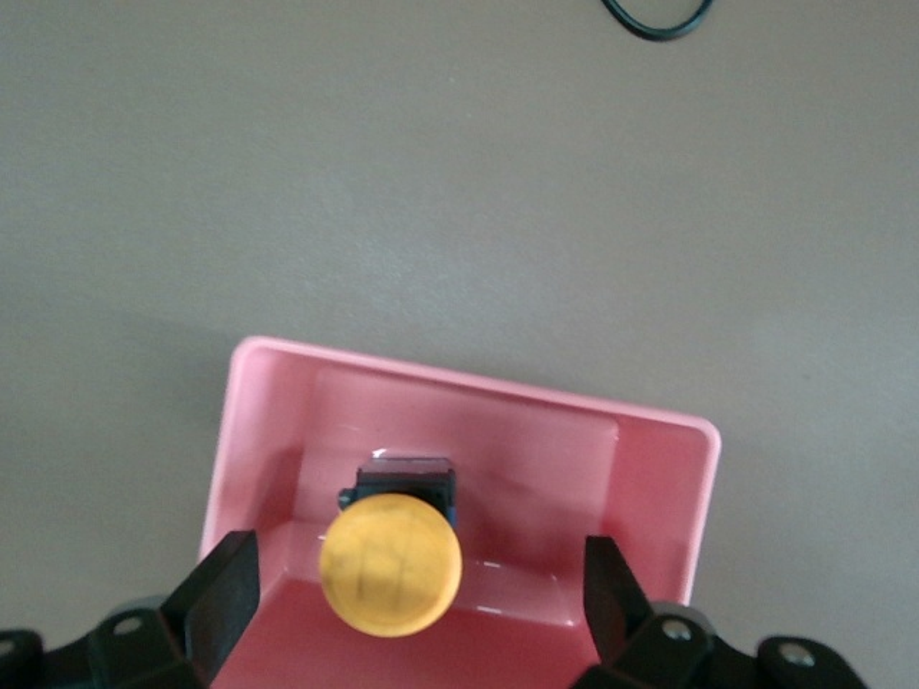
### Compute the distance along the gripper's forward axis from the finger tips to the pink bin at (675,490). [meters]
0.015m

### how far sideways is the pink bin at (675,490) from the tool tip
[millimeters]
right 79mm

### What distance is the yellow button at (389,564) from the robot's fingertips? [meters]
0.019m

